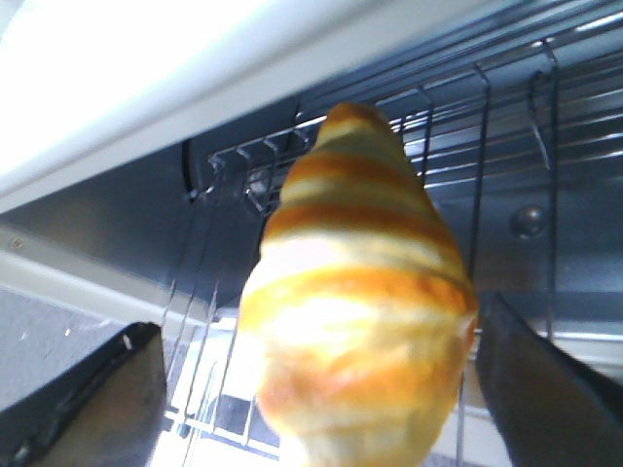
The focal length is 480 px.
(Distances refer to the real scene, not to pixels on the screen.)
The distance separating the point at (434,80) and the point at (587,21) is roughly 0.075 meters.
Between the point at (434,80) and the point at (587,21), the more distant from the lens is the point at (434,80).
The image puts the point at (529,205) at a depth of 0.211 meters.
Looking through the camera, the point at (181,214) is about 0.286 meters away.
